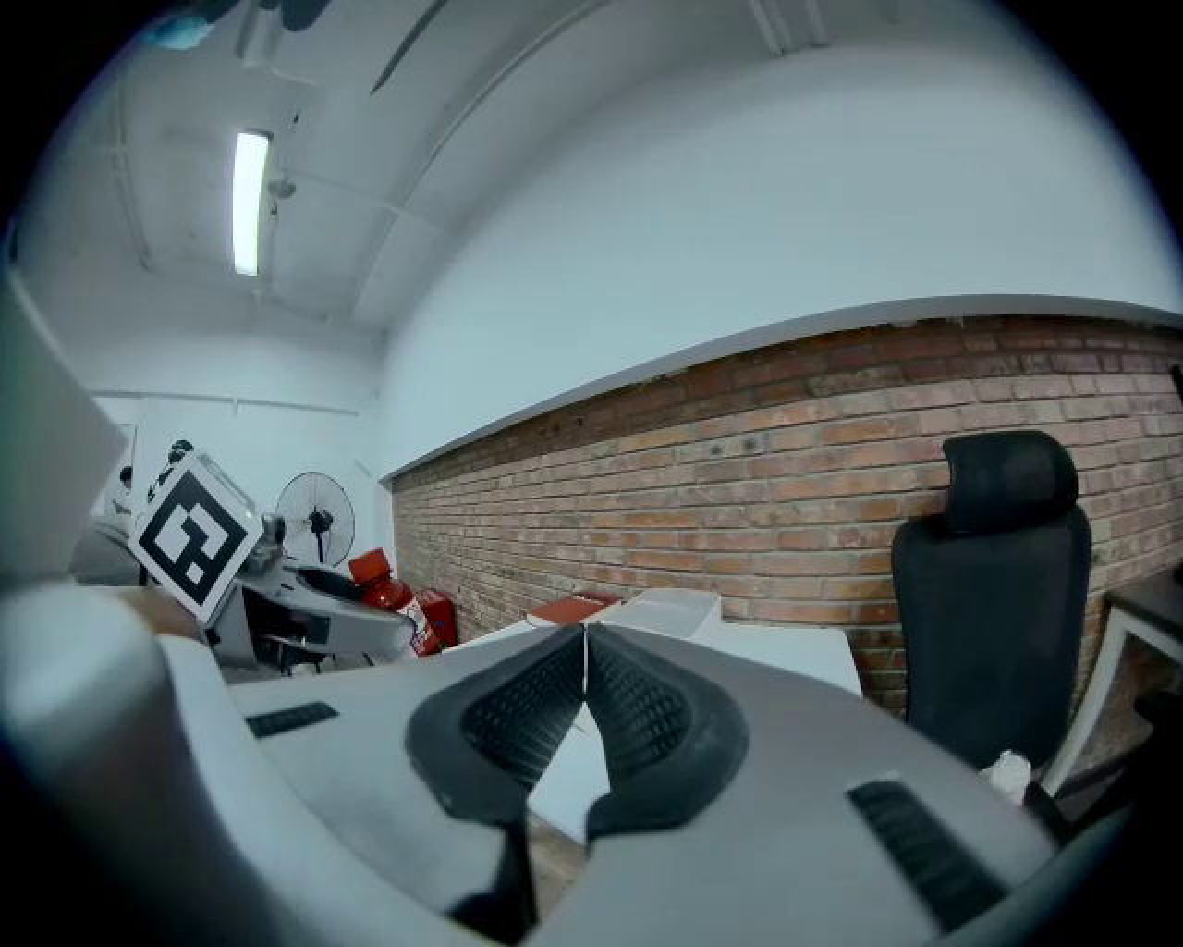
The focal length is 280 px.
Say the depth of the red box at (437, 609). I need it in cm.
About 139.1 cm.

